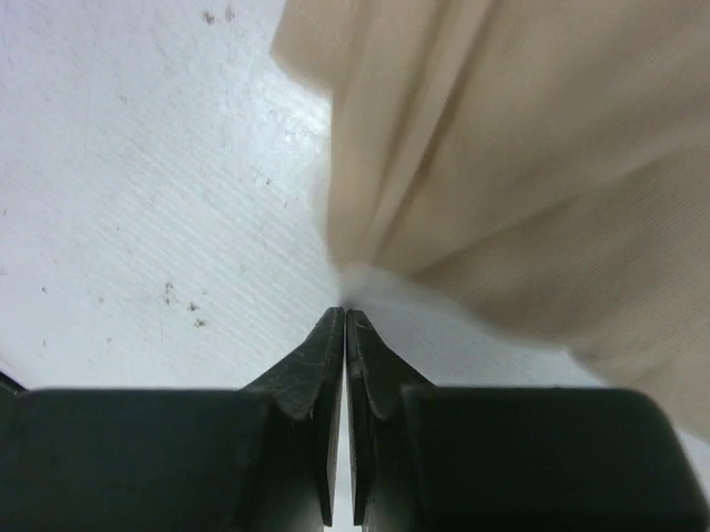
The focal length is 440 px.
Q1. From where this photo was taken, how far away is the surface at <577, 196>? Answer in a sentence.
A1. The surface at <577, 196> appears at a camera distance of 11.7 centimeters.

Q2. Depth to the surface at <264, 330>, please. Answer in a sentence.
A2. The estimated depth of the surface at <264, 330> from the camera is 16.7 centimeters.

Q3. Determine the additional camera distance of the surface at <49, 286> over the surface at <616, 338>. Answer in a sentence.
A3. Subtracting the depth of the surface at <616, 338> from that of the surface at <49, 286> gives 5.3 centimeters.

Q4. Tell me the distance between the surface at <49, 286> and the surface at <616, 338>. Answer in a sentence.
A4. The distance from the surface at <49, 286> to the surface at <616, 338> is 21.8 centimeters.

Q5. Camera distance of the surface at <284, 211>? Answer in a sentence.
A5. The surface at <284, 211> has a depth from the camera of 14.2 centimeters.

